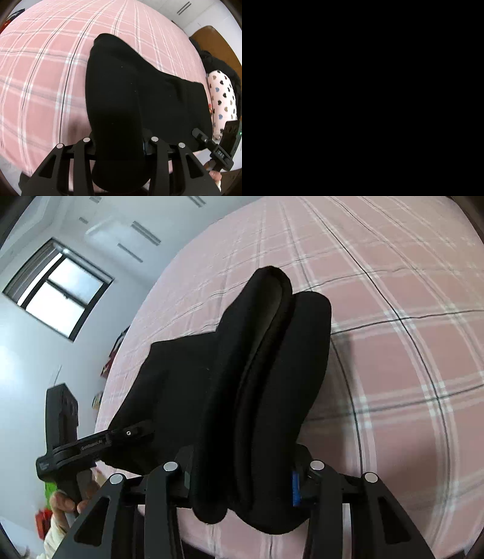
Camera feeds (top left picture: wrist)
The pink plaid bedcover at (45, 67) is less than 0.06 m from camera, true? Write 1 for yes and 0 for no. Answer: 0
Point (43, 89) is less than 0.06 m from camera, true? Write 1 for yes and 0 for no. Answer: 0
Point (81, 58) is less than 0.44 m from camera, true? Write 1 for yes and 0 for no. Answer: 1
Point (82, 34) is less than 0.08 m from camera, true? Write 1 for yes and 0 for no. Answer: 0
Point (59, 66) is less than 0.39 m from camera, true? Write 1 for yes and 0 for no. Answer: 1
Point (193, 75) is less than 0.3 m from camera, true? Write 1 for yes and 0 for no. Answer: 0
